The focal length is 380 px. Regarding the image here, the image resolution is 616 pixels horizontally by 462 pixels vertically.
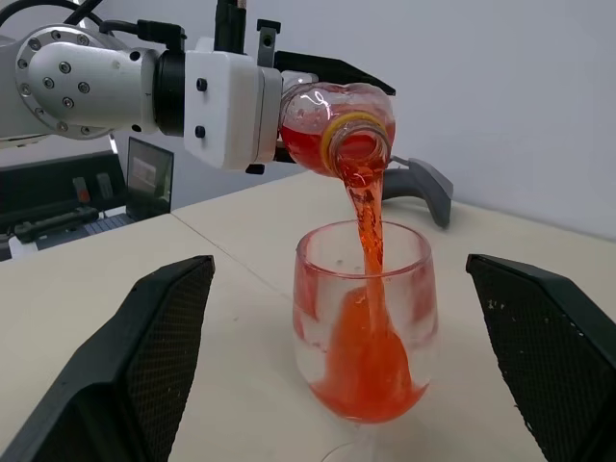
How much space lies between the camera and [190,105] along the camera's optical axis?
0.20m

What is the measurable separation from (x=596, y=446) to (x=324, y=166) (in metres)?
0.15

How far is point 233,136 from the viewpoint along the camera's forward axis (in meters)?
0.18

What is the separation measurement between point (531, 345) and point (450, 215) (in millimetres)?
575

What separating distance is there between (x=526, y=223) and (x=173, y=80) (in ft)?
1.82

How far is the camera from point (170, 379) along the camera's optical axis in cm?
7.0

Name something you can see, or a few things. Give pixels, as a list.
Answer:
- bowl (365, 328)

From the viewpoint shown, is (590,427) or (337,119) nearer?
(590,427)

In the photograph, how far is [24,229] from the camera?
923 millimetres

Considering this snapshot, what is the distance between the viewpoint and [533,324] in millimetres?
74

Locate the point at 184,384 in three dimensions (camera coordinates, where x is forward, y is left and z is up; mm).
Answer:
(77, 24, -31)

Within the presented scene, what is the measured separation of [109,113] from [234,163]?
3.50 inches

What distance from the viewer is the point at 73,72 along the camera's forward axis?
0.21 meters

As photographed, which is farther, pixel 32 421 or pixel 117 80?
pixel 117 80

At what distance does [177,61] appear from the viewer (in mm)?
215

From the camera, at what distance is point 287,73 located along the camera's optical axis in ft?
0.68

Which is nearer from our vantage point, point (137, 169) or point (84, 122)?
point (84, 122)

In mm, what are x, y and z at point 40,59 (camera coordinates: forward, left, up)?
(204, 141, 93)
